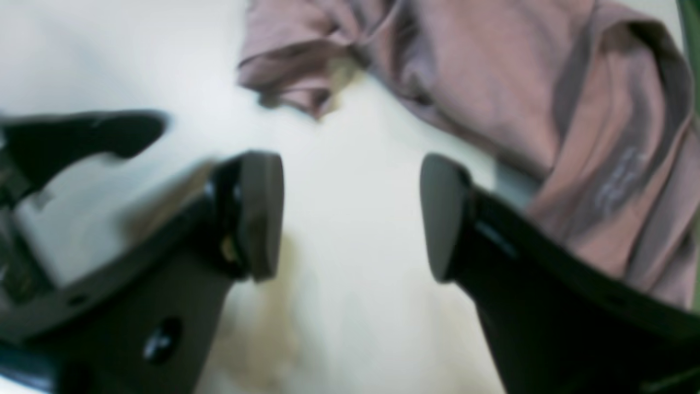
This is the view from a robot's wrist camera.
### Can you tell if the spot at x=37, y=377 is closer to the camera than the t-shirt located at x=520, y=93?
yes

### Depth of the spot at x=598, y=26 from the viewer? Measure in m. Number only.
0.236

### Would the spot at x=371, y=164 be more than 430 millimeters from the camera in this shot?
no

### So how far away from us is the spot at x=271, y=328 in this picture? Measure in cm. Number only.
23.4

